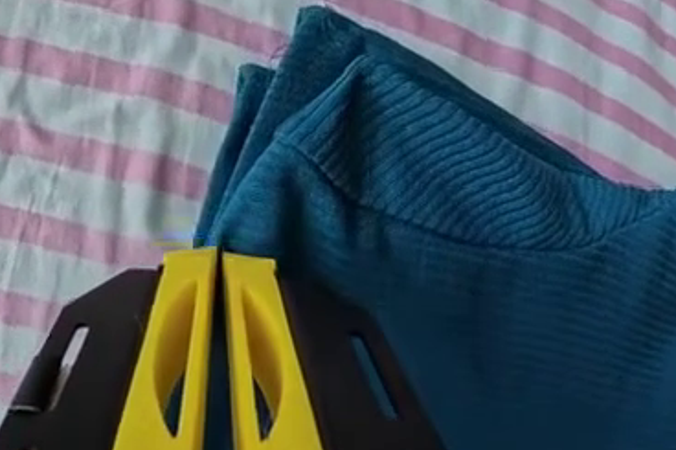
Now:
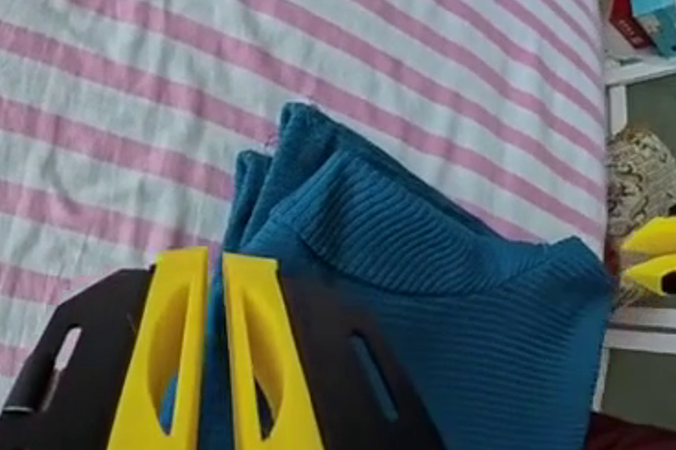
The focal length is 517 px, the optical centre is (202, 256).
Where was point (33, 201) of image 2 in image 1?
[2, 131]
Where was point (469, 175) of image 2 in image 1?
[555, 98]
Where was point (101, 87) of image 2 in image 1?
[75, 5]
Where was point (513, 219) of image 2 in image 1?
[616, 155]
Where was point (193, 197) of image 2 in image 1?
[182, 118]
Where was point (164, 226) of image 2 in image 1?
[146, 153]
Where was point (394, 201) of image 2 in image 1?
[439, 122]
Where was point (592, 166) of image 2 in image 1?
out of view
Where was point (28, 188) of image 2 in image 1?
out of view
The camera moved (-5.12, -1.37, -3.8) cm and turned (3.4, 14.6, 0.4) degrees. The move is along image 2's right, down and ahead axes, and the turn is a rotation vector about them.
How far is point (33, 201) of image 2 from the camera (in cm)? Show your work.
In image 1: (2, 131)
Lens distortion: too large to triangulate
Depth by eye ~ 19.5 cm
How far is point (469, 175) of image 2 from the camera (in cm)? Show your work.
In image 1: (555, 98)
Lens distortion: too large to triangulate
Depth by eye ~ 28.3 cm
